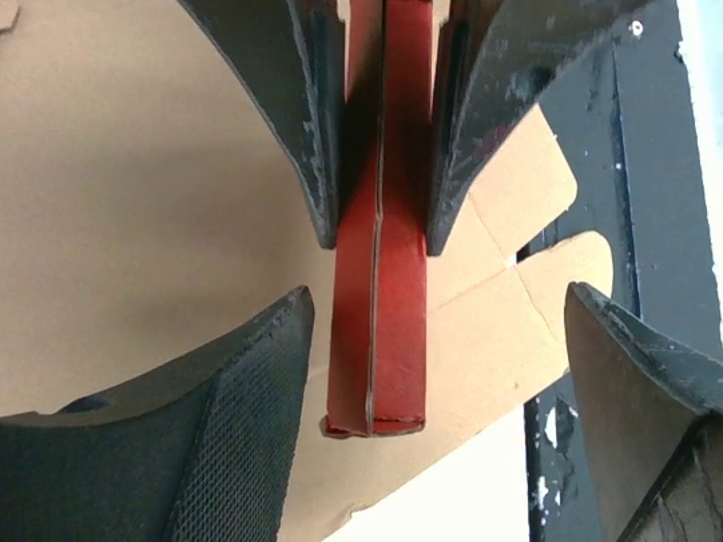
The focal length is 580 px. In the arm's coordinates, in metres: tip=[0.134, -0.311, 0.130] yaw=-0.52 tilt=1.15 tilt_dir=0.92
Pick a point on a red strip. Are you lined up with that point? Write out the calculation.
Red strip: pixel (376, 385)
Where the gripper would land if lowered straight down: (439, 297)
Offset right in the image ≈ -0.016 m
Offset up in the image ≈ -0.022 m
Image right, in the arm's axes = (cos(yaw), sin(yaw)) = (cos(-0.52), sin(-0.52)) = (0.868, -0.497)
Image up, in the arm's axes = (-sin(yaw), cos(yaw)) = (0.497, 0.868)
Move = offset right · image right + offset up · image up = -0.016 · (0.868, -0.497) + (-0.022) · (0.497, 0.868) = (-0.025, -0.011) m
New position = tip + move = (0.134, -0.311) + (-0.025, -0.011) = (0.109, -0.322) m
Length of the move = √((-0.025)² + (-0.011)²) = 0.027 m
Lined up (within 0.02 m)? 0.027 ≥ 0.02, so no
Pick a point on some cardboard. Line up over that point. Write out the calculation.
Cardboard: pixel (112, 238)
Where the gripper would land if lowered straight down: (439, 297)
Offset right in the image ≈ -0.107 m
Offset up in the image ≈ 0.034 m
Image right, in the arm's axes = (cos(yaw), sin(yaw)) = (cos(-0.52), sin(-0.52)) = (0.868, -0.497)
Image up, in the arm's axes = (-sin(yaw), cos(yaw)) = (0.497, 0.868)
Move = offset right · image right + offset up · image up = -0.107 · (0.868, -0.497) + 0.034 · (0.497, 0.868) = (-0.076, 0.083) m
New position = tip + move = (0.134, -0.311) + (-0.076, 0.083) = (0.058, -0.228) m
Length of the move = √((-0.076)² + 0.083²) = 0.113 m
Lined up before moving (within 0.02 m)? 0.113 ≥ 0.02, so no
